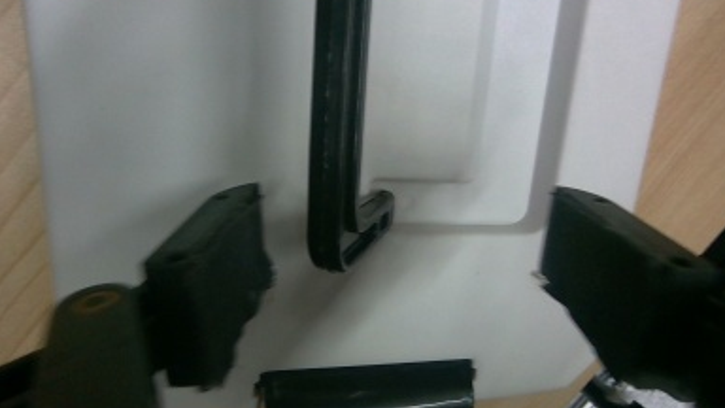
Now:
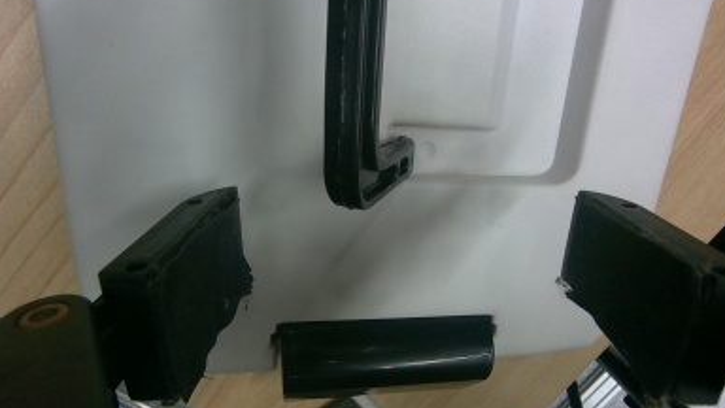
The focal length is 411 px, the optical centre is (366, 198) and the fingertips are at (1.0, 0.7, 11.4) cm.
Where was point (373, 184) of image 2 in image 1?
[354, 243]
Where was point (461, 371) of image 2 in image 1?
out of view
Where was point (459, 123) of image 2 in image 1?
[437, 175]
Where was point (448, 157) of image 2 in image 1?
[427, 209]
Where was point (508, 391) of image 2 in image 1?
out of view
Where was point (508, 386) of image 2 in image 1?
out of view
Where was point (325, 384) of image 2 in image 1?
out of view
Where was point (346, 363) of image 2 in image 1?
out of view
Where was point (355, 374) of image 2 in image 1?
out of view
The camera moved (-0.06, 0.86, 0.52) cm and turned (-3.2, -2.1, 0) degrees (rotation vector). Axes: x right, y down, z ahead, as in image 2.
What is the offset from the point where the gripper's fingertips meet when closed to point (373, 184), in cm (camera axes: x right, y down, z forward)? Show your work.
Same point in image 1: (354, 243)
Lens distortion: small
With the camera's turn undone = (354, 243) rotated by (3.2, 2.1, 0) degrees = (369, 220)
Disparity in y = 220 - 184 = 36 px
Pixels from centre = 220 - 198 = 22 px
Depth = (focal length * move down - pixels from centre * move ahead) / disparity = (411 * 0.86 - 22 * 0.52) / 36 = (353.46 - 11.44) / 36 = 342.02 / 36 = 9.5 cm
Right of the camera = (x - centre x) * depth / focal length = (373 - 366) * 9.5 / 411 = 0.2 cm
Down from the camera = (y - centre y) * depth / focal length = (184 - 198) * 9.5 / 411 = -0.3 cm
From the fingertips = (right, down, depth) - fingertips = (0.2, -0.3, 9.5) - (1.0, 0.7, 11.4) = (-0.8, -1.0, -1.9) cm
If I closed now, would that point be between the fingertips? maybe
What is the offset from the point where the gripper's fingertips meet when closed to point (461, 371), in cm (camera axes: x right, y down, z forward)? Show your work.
Same point in image 1: out of view, so can't triangulate
Estimated depth: about 13.5 cm
Right of the camera = (x - centre x) * depth / focal length = (461 - 366) * 13.5 / 411 = 3.1 cm
Down from the camera = (y - centre y) * depth / focal length = (371 - 198) * 13.5 / 411 = 5.7 cm
From the fingertips = (right, down, depth) - fingertips = (3.1, 5.7, 13.5) - (1.0, 0.7, 11.4) = (2.1, 5.0, 2.1) cm
If I closed now, would that point be between the fingertips? no
